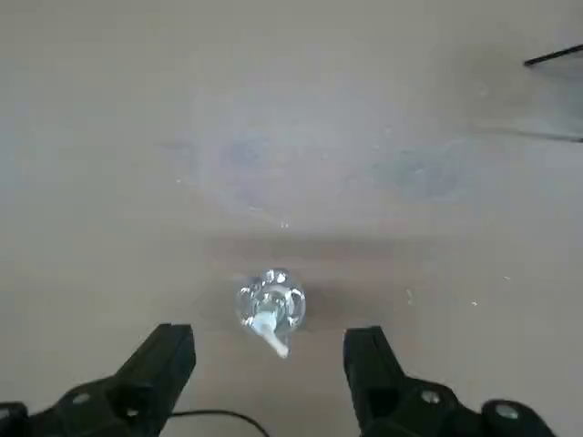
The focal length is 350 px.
* **nearest to cam (the whitish cap at [270, 330]|the alcohol lamp at [270, 296]):** The whitish cap.
* **the spot at pixel [203, 248] distance from lens:** 42.9 centimetres.
* **camera-to-spot at pixel [326, 54] distance:** 41.0 centimetres.
* **the spot at pixel [266, 391] camera range:** 44.5 centimetres.
